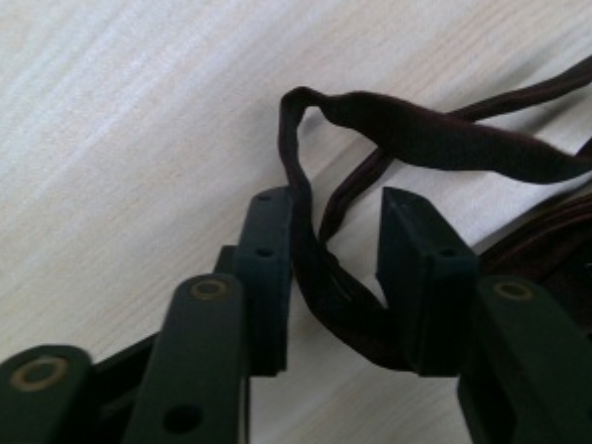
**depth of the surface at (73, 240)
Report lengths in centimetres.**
Its depth is about 11.7cm.

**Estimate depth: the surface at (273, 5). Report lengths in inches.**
I'd estimate 4.4in.

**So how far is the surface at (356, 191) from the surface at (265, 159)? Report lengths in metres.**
About 0.025m.

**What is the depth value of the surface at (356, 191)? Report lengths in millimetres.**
Roughly 114mm.

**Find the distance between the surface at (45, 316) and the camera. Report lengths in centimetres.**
I'd say 11.9cm.

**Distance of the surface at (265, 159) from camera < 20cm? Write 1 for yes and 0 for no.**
1

